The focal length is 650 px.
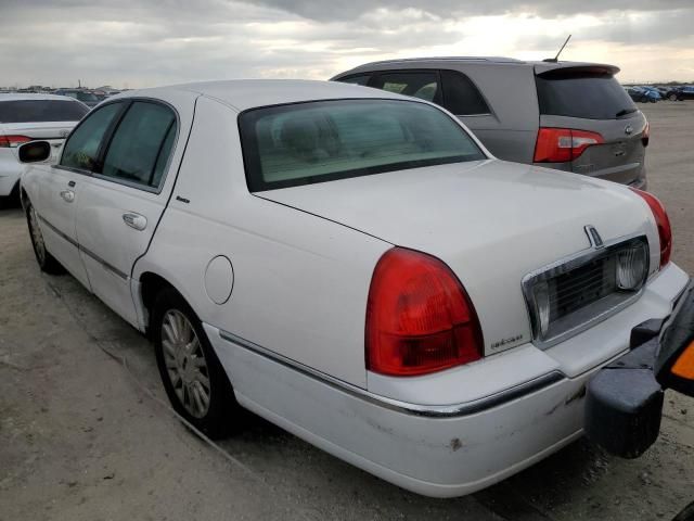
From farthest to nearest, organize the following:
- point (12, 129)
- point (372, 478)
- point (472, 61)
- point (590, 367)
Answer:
point (12, 129) > point (472, 61) > point (372, 478) > point (590, 367)

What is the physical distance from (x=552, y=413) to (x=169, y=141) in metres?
2.06

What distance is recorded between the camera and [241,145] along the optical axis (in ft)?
8.73

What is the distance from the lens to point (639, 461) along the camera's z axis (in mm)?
2617

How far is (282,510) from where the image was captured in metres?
2.38

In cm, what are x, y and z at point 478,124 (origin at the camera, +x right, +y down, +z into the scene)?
(104, -108, 516)

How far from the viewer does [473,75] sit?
5285 mm

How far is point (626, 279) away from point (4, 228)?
6.97m

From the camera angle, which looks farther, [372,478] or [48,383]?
[48,383]

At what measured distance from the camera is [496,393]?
6.12ft

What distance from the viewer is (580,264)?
7.14 ft

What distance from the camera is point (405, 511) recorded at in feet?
7.77

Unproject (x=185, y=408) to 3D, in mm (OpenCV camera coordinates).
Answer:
(-727, 669, 2951)

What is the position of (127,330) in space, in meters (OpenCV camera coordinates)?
(-1.39, 0.44, 4.13)

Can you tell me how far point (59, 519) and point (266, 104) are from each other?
1861 mm

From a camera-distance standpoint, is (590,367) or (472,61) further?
(472,61)

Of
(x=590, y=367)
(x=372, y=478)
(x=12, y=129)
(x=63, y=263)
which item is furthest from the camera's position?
(x=12, y=129)

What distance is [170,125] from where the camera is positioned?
121 inches

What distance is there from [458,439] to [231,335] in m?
0.94

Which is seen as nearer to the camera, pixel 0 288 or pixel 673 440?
pixel 673 440

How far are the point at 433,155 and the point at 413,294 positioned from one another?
1.33 metres

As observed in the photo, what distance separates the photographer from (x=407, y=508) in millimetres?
2385

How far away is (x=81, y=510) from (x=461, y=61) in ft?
14.4
